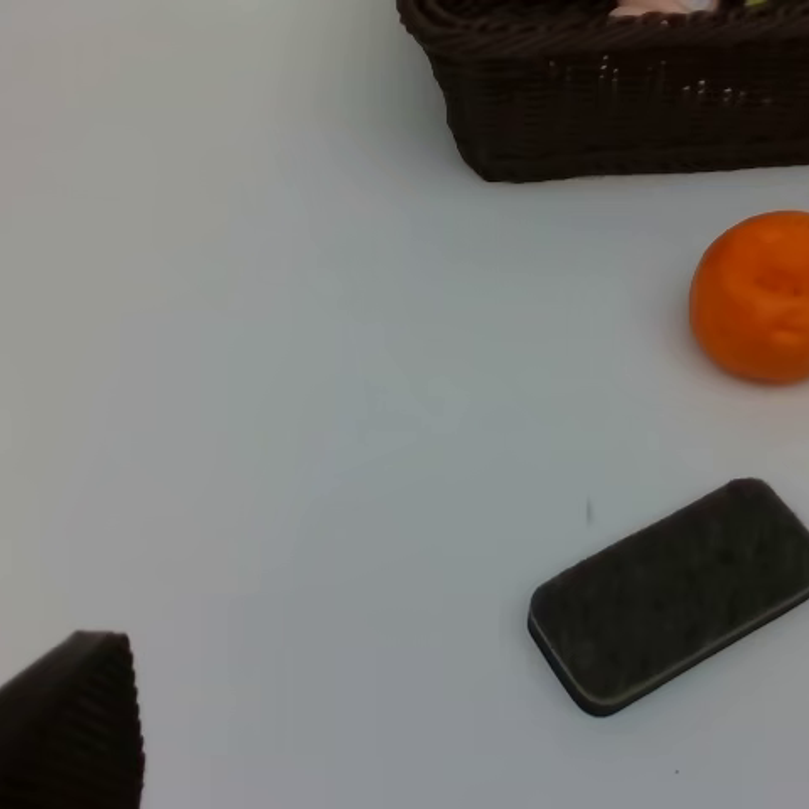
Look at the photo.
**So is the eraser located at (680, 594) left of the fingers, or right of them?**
Right

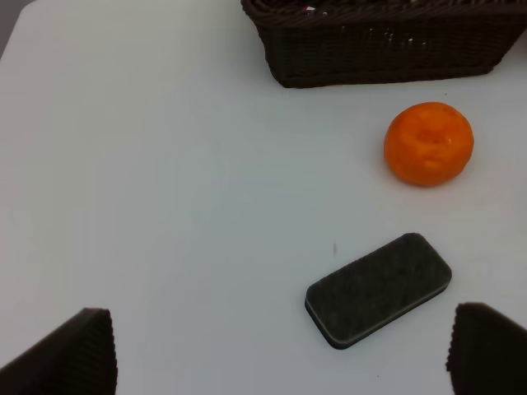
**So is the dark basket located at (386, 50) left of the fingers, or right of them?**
Right

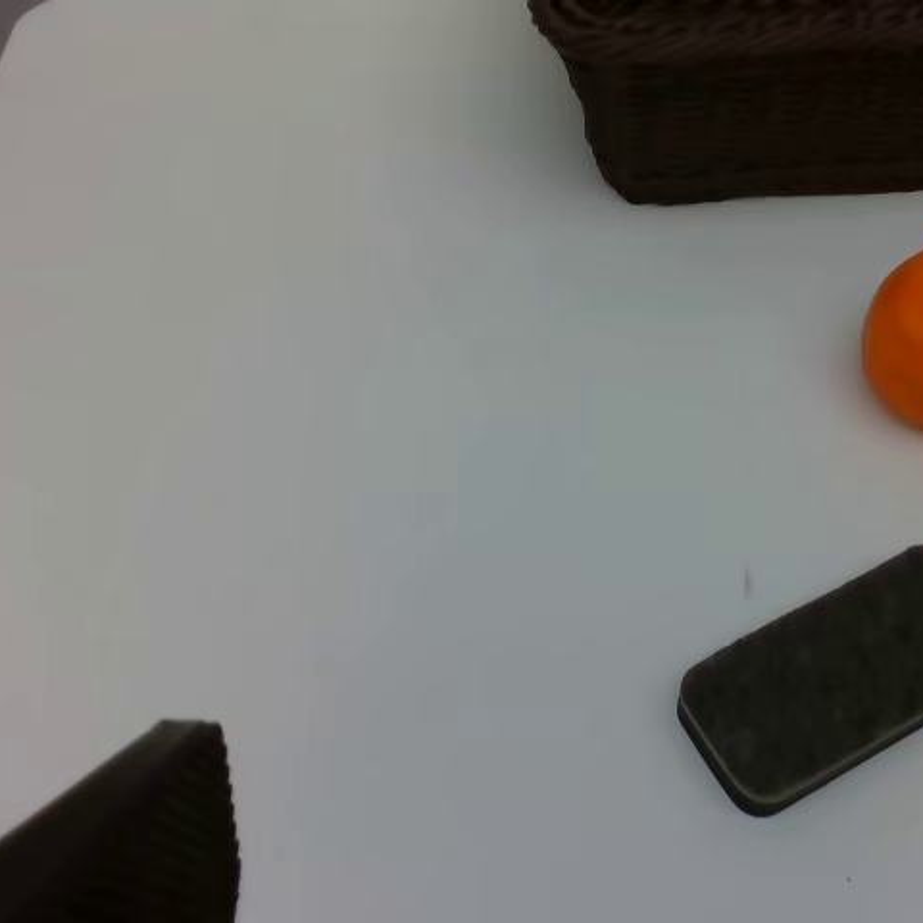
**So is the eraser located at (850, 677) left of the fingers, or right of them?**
Right

